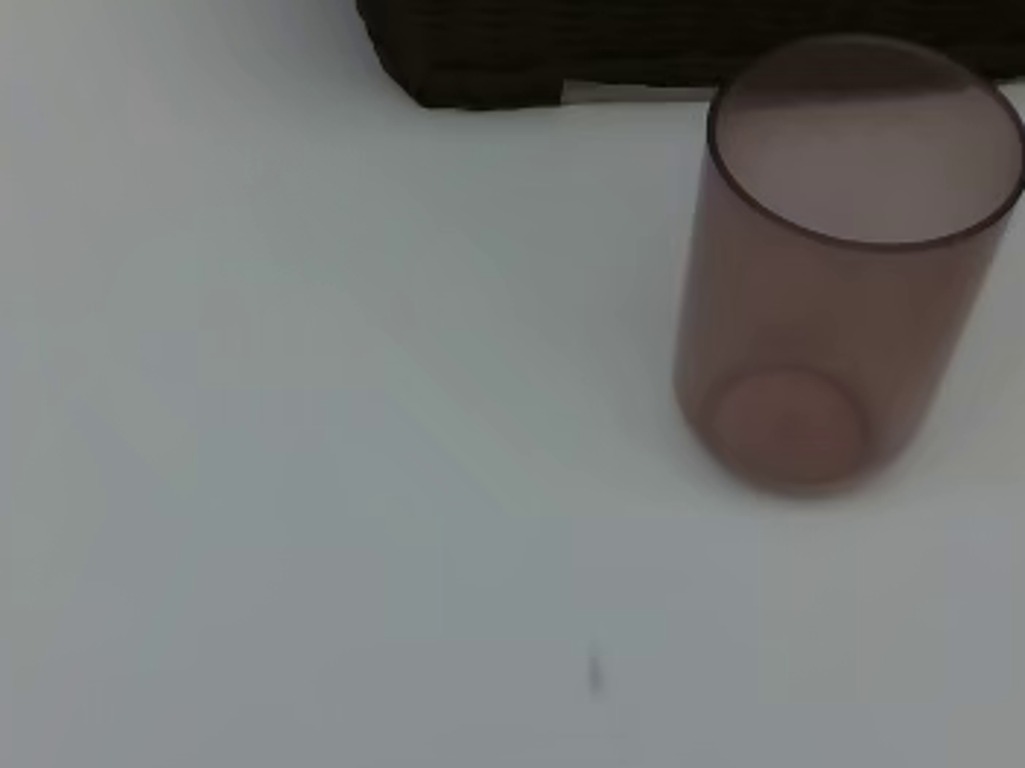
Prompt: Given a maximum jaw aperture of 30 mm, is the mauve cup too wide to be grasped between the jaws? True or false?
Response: True

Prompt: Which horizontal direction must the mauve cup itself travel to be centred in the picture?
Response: left

